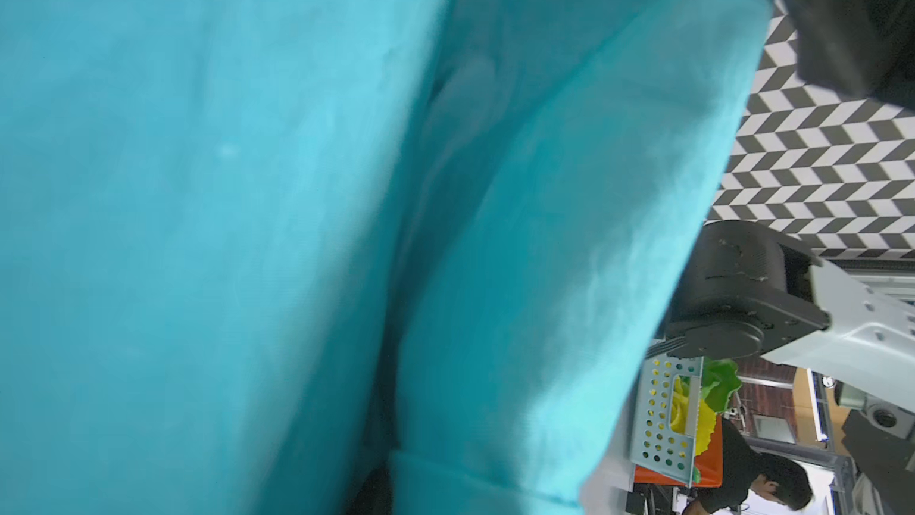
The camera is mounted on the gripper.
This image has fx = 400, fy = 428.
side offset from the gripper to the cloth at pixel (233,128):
2.5 cm left.
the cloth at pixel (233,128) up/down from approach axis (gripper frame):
7.6 cm up.
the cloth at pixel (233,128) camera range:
5.5 cm.
